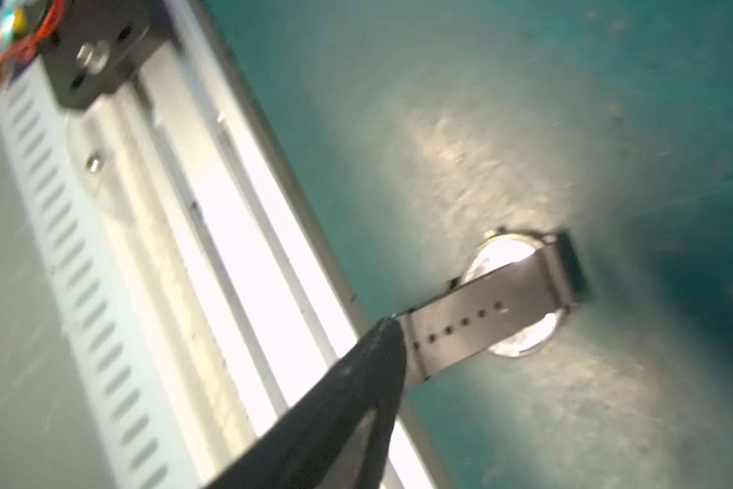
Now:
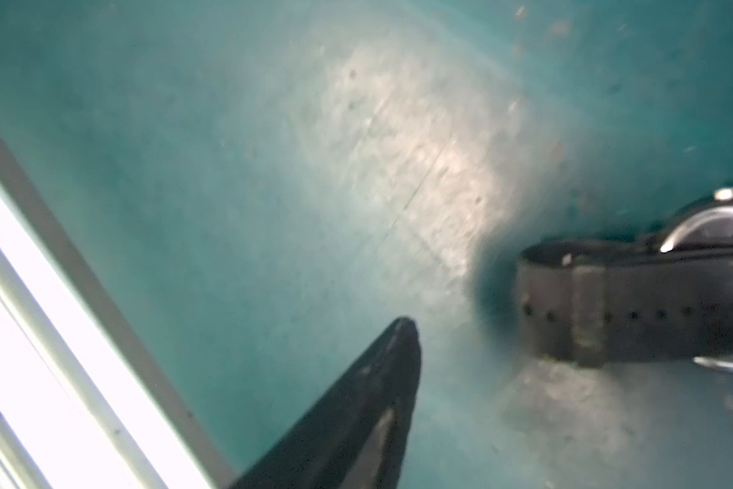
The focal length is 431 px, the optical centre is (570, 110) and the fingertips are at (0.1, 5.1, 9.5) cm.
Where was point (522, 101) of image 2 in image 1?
[589, 76]
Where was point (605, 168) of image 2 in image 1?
[648, 122]
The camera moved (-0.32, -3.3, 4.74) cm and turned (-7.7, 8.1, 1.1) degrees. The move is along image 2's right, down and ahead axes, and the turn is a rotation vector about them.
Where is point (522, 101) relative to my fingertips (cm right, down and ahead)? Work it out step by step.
In image 1: (589, 76)
Lens distortion: small
With the camera's turn undone = (589, 76) rotated by (7.7, -8.1, -1.1) degrees = (526, 17)
Parallax in y = 17 − 101 = -84 px
Pixels from centre = 17 − 110 = -93 px
Depth = (focal length × move down − pixels from centre × move ahead) / parallax = (431 × (-3.3) − (-93) × 4.74) / (-84) = (-1422.3 − (-440.82)) / (-84) = -981.48 / (-84) = 11.7 cm
Right of the camera = (x − centre x) × depth / focal length = (522 − 570) × 11.7 / 431 = -1.3 cm
Down from the camera = (y − centre y) × depth / focal length = (101 − 110) × 11.7 / 431 = -0.2 cm
Offset = (right, down, depth) − fingertips = (-1.3, -0.2, 11.7) − (0.1, 5.1, 9.5) = (-1.4, -5.3, 2.2) cm
Between the fingers? no
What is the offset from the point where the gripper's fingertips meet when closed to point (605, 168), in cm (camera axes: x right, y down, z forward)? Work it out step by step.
In image 1: (648, 122)
Lens distortion: small
With the camera's turn undone = (648, 122) rotated by (7.7, -8.1, -1.1) degrees = (586, 63)
Parallax in y = 63 − 168 = -105 px
Pixels from centre = 63 − 110 = -47 px
Depth = (focal length × move down − pixels from centre × move ahead) / parallax = (431 × (-3.3) − (-47) × 4.74) / (-105) = (-1422.3 − (-222.78)) / (-105) = -1199.52 / (-105) = 11.4 cm
Right of the camera = (x − centre x) × depth / focal length = (605 − 570) × 11.4 / 431 = 0.9 cm
Down from the camera = (y − centre y) × depth / focal length = (168 − 110) × 11.4 / 431 = 1.5 cm
Offset = (right, down, depth) − fingertips = (0.9, 1.5, 11.4) − (0.1, 5.1, 9.5) = (0.8, -3.6, 1.9) cm
Between the fingers? no
